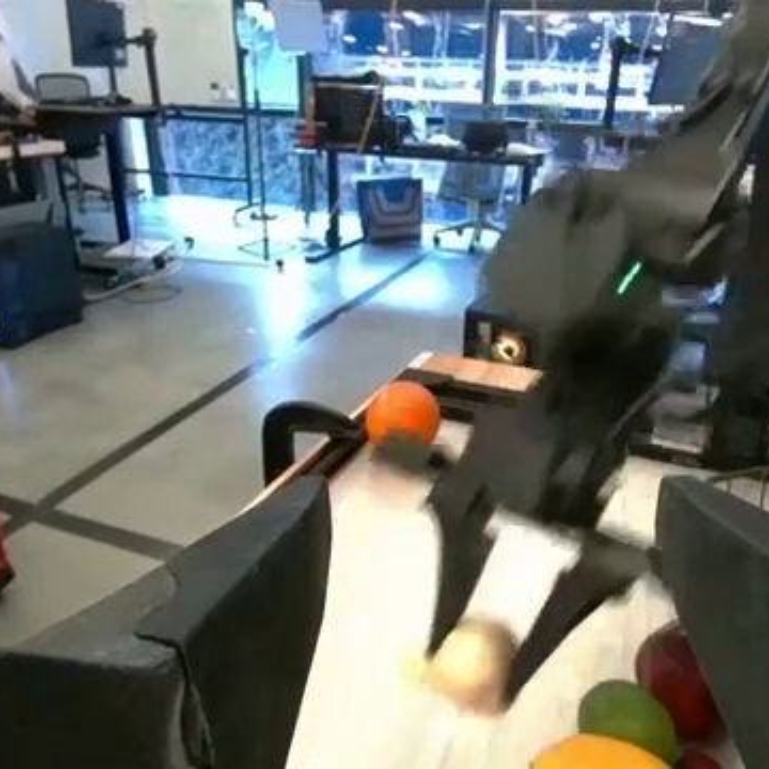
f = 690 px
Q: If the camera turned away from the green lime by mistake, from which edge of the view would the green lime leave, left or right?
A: right
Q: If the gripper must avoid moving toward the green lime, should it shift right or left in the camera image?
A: left
